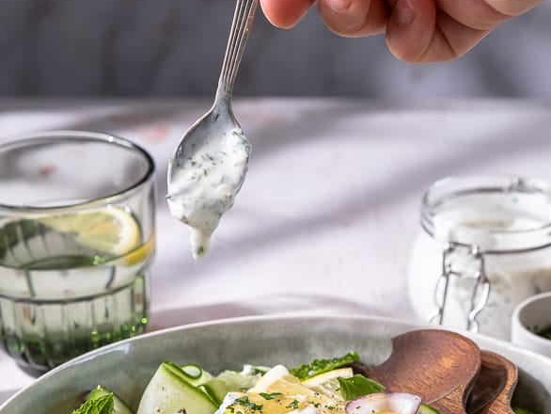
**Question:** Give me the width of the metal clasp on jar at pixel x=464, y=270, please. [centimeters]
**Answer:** 2.7

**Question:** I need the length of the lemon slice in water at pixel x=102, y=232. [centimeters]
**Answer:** 6.0

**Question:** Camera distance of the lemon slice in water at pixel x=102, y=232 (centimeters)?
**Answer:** 81.0

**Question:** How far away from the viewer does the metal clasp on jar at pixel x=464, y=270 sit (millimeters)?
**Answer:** 838

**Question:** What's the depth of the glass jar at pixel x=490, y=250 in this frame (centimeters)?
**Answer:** 83.5

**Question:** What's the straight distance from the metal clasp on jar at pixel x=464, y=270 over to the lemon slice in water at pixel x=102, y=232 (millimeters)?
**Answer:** 190

